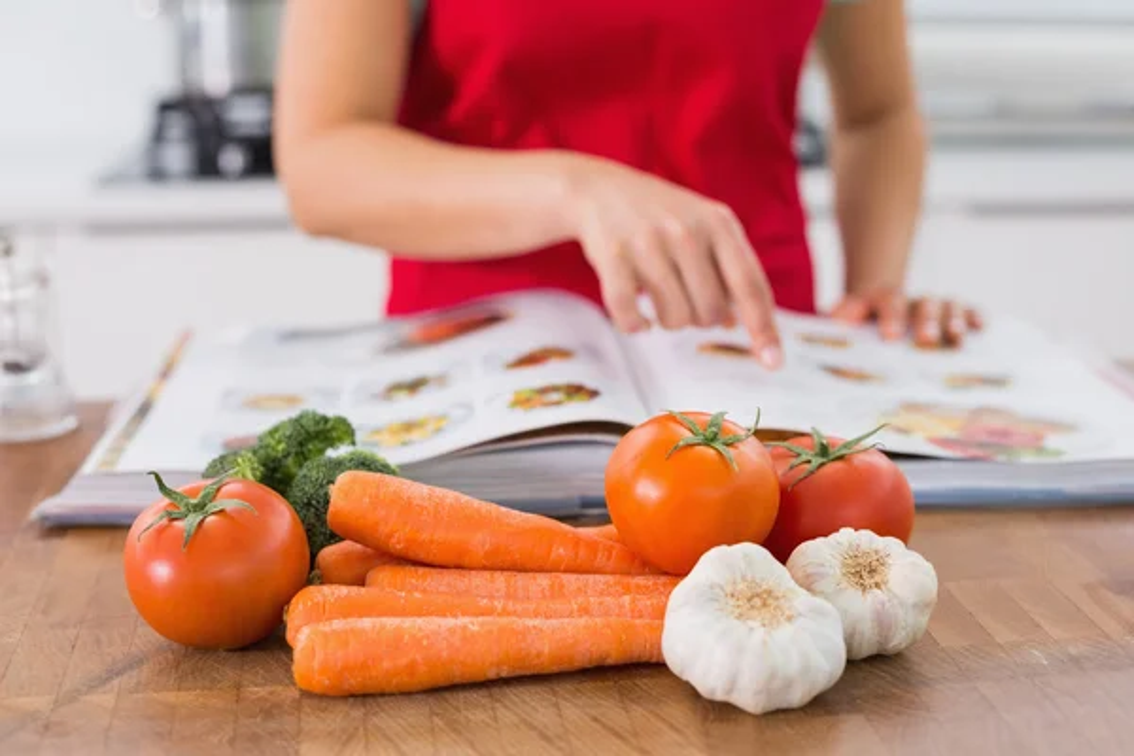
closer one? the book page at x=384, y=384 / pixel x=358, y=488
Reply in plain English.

Pixel x=358, y=488.

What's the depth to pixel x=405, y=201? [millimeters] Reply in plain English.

It's roughly 1109 millimeters from the lens.

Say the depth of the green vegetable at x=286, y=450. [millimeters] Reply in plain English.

It's roughly 882 millimeters from the lens.

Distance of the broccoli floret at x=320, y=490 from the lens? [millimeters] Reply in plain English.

Looks like 852 millimeters.

